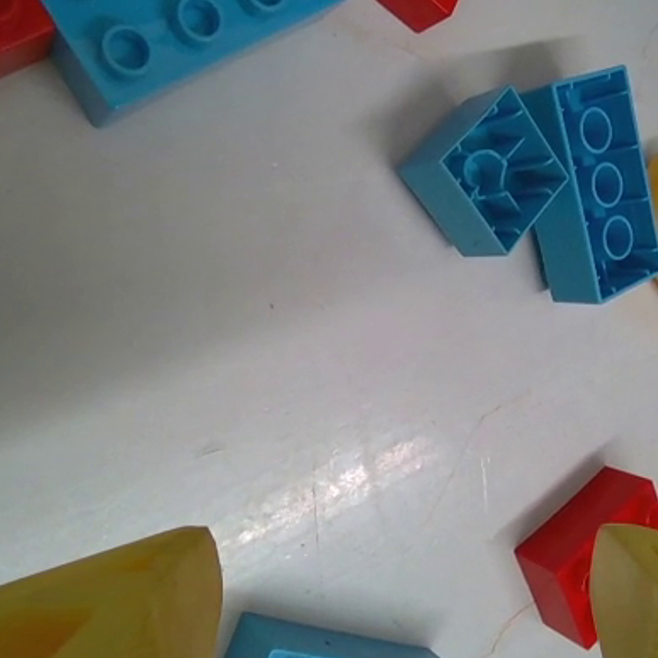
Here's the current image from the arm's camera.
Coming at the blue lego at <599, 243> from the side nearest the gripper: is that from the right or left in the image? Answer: Left.
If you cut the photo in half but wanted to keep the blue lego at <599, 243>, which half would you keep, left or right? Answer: Right.
